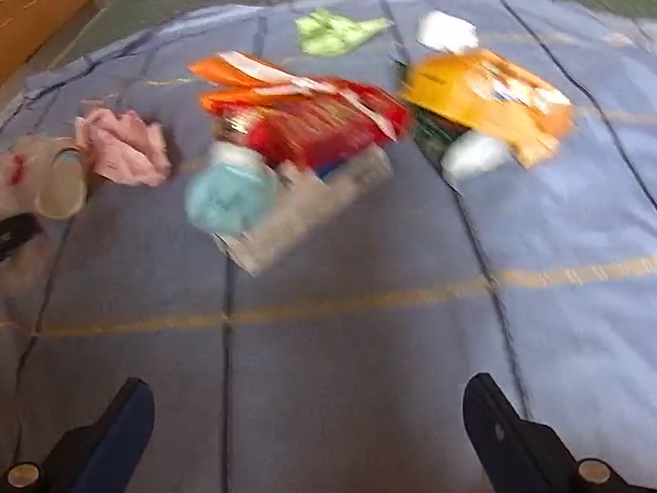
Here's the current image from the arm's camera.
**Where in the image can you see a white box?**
column 310, row 212

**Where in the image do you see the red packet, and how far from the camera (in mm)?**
column 318, row 117, 328 mm

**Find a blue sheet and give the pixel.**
column 391, row 336

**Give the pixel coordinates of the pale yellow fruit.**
I can't spot any pale yellow fruit.

